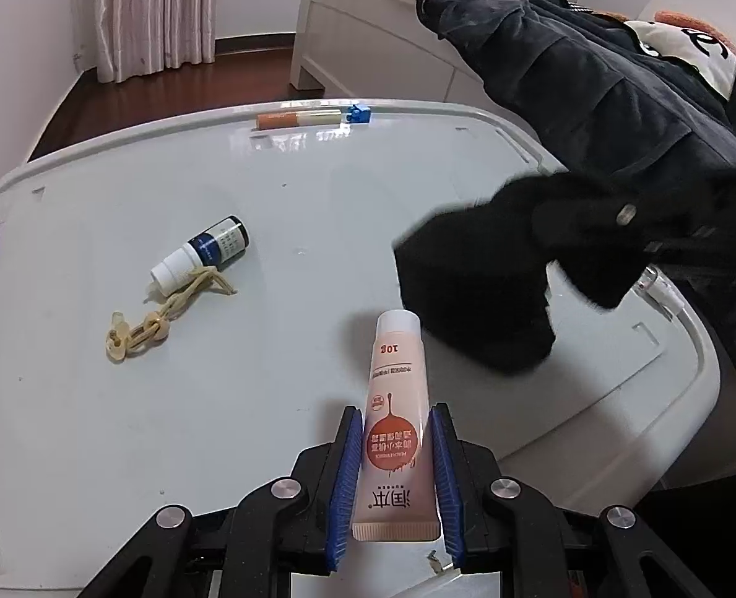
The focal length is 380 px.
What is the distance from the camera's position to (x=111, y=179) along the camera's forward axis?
10.26 inches

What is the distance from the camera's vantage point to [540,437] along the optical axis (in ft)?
0.584

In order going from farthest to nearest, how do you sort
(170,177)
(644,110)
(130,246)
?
(644,110)
(170,177)
(130,246)

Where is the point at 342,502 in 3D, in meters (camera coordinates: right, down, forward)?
(-0.007, 0.047, 0.079)

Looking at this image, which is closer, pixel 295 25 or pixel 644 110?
pixel 644 110

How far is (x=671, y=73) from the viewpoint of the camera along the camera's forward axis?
1.275 ft

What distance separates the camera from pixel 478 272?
15.0cm

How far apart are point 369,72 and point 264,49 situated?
48.34 inches

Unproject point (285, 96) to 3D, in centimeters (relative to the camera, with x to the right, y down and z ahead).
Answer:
(-31.0, -74.0, 123.4)

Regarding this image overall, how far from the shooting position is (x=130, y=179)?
0.865 ft

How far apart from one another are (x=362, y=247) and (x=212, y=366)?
12.2 cm

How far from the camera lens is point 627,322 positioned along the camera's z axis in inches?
9.61

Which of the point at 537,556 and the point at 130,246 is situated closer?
the point at 537,556

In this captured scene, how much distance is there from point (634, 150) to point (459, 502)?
428mm

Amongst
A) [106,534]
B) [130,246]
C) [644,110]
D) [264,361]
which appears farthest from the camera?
[644,110]

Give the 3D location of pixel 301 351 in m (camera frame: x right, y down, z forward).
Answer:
(-0.034, 0.026, 0.192)

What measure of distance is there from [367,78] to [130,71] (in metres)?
1.279

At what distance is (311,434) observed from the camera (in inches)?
6.47

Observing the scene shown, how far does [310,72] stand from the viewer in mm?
1117

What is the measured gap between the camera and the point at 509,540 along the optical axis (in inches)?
2.36

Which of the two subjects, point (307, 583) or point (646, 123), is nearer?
point (307, 583)

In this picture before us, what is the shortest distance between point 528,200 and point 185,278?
18.1 centimetres

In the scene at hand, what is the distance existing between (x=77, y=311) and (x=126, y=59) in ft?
5.815
